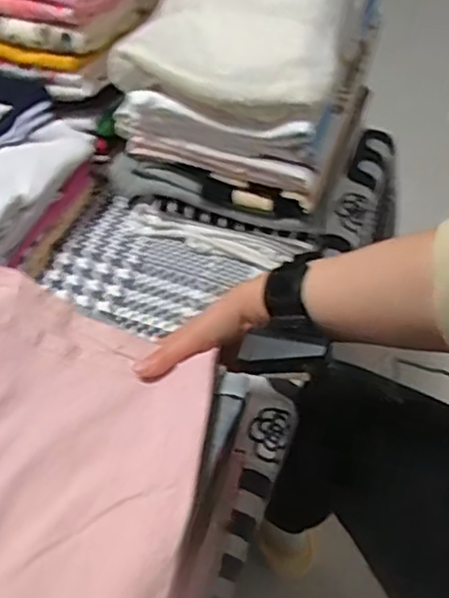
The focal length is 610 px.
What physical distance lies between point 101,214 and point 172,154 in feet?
0.43

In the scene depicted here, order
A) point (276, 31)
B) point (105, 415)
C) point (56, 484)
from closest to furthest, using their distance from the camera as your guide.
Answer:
point (56, 484), point (105, 415), point (276, 31)

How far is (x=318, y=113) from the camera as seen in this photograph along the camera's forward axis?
564 millimetres

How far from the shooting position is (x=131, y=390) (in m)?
0.47

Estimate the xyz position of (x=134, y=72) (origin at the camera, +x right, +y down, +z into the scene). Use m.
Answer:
(-0.084, -0.201, 0.580)

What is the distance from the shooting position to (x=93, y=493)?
0.41 metres

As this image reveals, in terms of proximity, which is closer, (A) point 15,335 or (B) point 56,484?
(B) point 56,484

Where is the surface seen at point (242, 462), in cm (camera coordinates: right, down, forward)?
(1.6, 15.8, 57.0)

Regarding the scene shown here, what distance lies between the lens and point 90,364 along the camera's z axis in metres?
0.49

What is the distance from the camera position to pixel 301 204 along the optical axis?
63.5 centimetres

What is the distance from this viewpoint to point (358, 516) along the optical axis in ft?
1.89

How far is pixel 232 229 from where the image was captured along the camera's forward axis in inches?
26.19

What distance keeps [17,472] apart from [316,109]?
39.0 cm

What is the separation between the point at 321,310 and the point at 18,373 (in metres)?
0.23

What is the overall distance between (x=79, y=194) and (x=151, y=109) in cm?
15.0

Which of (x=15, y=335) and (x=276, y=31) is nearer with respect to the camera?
(x=15, y=335)

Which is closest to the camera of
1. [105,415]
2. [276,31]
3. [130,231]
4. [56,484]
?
[56,484]

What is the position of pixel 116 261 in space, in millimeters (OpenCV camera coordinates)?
(-119, -37, 670)

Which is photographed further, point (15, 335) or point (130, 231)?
point (130, 231)

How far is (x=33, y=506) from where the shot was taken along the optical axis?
39.3 cm

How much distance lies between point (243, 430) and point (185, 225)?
231 mm

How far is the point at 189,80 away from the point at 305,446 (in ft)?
1.17

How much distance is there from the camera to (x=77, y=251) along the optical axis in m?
0.68
